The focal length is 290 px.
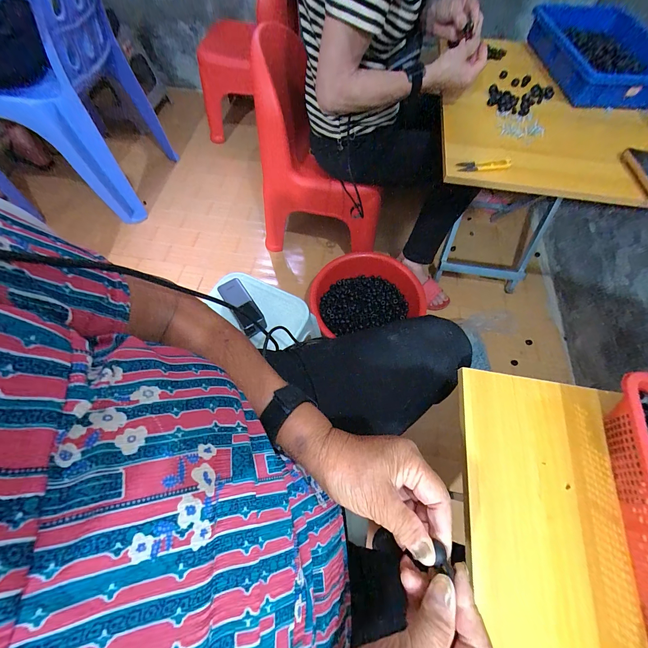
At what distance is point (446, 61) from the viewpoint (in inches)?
24.38

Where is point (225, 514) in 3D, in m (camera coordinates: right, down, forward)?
(-0.058, 0.113, 0.169)

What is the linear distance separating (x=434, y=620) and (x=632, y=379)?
31.7 centimetres

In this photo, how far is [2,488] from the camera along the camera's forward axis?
105 mm

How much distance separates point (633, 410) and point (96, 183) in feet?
4.500

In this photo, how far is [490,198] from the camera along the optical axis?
1132 mm

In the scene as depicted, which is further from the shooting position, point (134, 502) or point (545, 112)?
point (545, 112)

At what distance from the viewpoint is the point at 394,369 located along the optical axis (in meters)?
0.403

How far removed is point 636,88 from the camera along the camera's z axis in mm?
630

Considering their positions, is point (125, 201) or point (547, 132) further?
point (125, 201)

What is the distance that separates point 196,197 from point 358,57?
0.920 m

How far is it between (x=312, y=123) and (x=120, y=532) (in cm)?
81.7

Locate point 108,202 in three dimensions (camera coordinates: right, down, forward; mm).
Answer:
(-764, -432, 1012)

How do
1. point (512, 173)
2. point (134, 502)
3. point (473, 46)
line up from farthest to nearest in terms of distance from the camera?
point (473, 46), point (512, 173), point (134, 502)

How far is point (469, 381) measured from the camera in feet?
1.236

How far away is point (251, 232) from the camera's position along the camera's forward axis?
44.62 inches

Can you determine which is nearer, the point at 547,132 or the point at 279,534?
the point at 279,534

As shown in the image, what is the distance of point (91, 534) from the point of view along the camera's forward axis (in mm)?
119

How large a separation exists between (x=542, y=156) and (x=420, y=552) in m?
0.746

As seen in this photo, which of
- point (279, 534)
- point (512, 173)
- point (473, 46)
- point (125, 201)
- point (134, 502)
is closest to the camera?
point (134, 502)

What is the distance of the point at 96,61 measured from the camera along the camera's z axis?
2.445ft

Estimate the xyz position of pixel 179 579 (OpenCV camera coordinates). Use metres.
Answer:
(-0.067, 0.120, 0.134)

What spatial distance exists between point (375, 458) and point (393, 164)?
84.0cm
